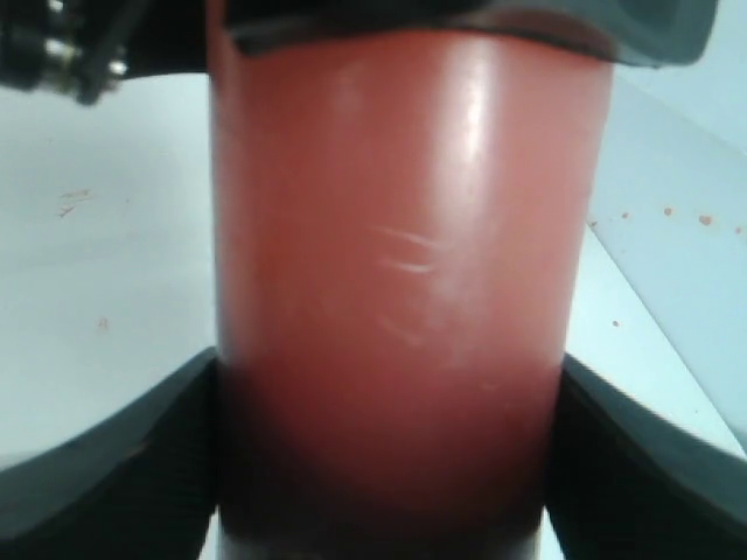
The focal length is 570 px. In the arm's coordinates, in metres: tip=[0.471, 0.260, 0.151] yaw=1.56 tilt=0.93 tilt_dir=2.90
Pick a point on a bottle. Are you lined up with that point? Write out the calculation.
Bottle: pixel (397, 293)
Where the gripper would land if it went straight down: (380, 417)
Error right in the image ≈ -0.014 m, ignoring height (the point only appears right of the landing spot because of the viewpoint)
Error up in the image ≈ 0.003 m
Image right, in the arm's axes = (cos(yaw), sin(yaw)) = (cos(1.56), sin(1.56)) = (0.011, 1.000)
Image up, in the arm's axes = (-sin(yaw), cos(yaw)) = (-1.000, 0.011)
Move = error right * image right + error up * image up = -0.014 * (0.011, 1.000) + 0.003 * (-1.000, 0.011) = (-0.003, -0.014) m
Goal = tip + move = (0.471, 0.260) + (-0.003, -0.014) = (0.468, 0.246) m
Length of the move = sqrt((-0.003)^2 + (-0.014)^2) = 0.014 m
Lined up (within 0.02 m)? 0.014 < 0.02, so yes
